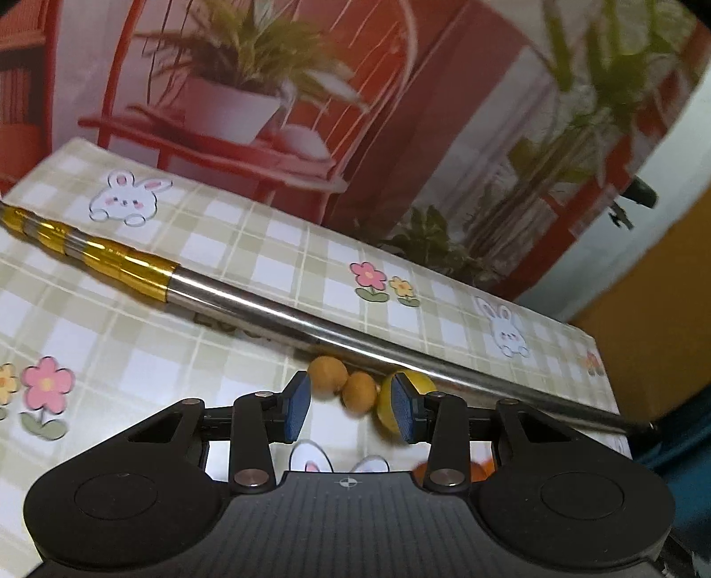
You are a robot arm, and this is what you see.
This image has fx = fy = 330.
Tell me the distance from the viewpoint to point (179, 72). I need it in centimetres. No need to be exact. 33
Need depth of point (568, 272) from the camera. I need it in centimetres. No need to be exact. 104
Next, the distance between point (152, 502) and point (447, 182). I need it in centimetres. No need to be exact. 56
What's the distance to point (152, 502) from the camera position? I need it in centimetres. No need to be exact. 5
What depth would a depth sensor at the camera report for point (564, 281)? I need it in centimetres. No need to be exact. 106
I need to know which is nearer the camera, point (348, 60) or point (447, 182). point (348, 60)
What distance is point (129, 137) from the camera at? I need it in centimetres. No need to be exact. 40
I want to know how far point (348, 60) is from point (129, 137). I need it in centimetres. No need to be exact. 35
